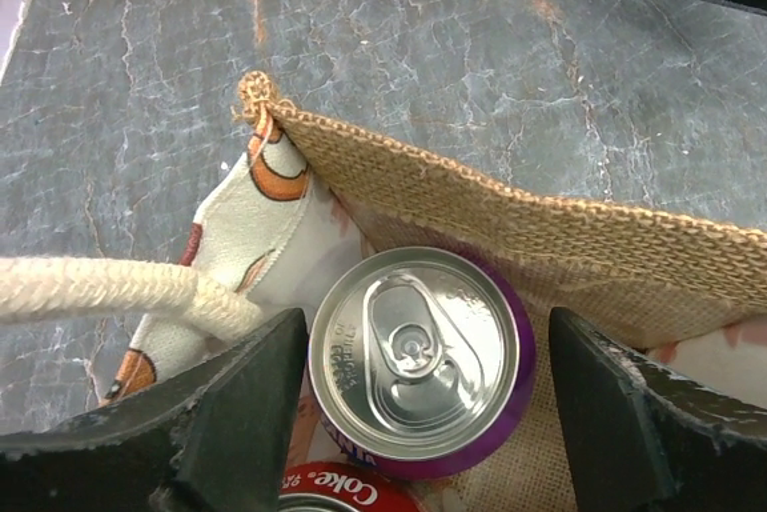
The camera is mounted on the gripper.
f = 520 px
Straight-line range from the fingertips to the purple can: 2.3 cm.
